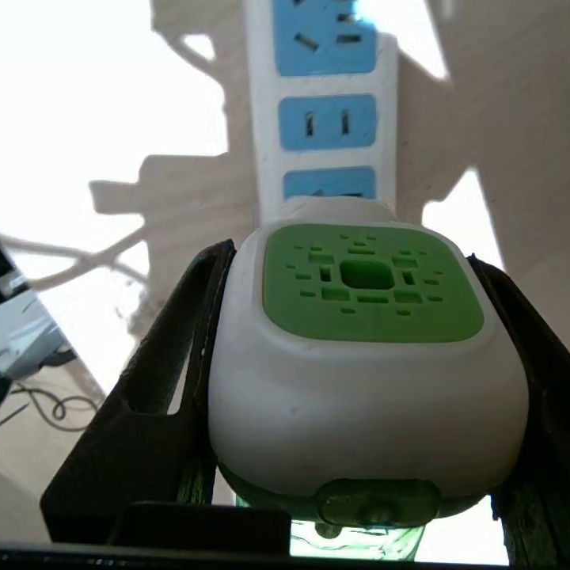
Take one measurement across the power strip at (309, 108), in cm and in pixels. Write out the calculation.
Real size: about 5.9 cm
Endpoints: (253, 112), (396, 103)
Size in the image = sqrt((396 - 253)^2 + (112 - 103)^2) = 143 px
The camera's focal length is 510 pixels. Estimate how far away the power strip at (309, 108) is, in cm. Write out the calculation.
Distance = focal length * real size / size in the image = 510 * 5.9 / 143 = 21.0 cm
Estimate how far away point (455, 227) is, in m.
0.239
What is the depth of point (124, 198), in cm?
22.3
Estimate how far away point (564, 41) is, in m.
0.213
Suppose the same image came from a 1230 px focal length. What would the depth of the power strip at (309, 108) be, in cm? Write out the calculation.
Distance = focal length * real size / size in the image = 1230 * 5.9 / 143 = 50.7 cm
